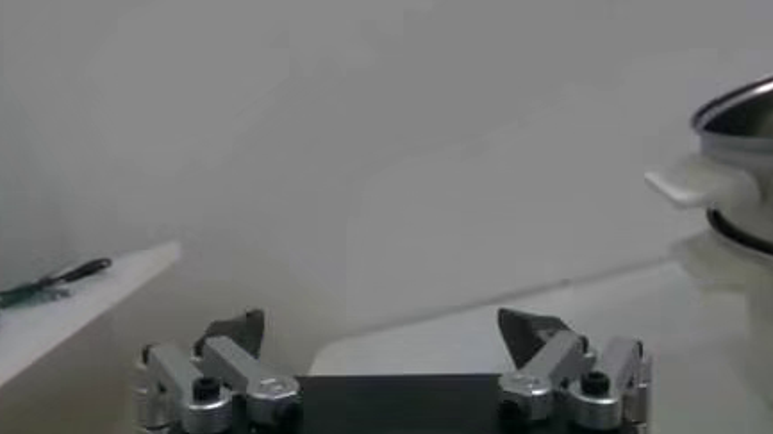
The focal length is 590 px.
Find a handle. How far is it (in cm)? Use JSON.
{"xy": [700, 184], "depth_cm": 36.5}
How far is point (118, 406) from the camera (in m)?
0.899
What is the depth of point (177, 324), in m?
0.848
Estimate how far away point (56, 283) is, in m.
0.664
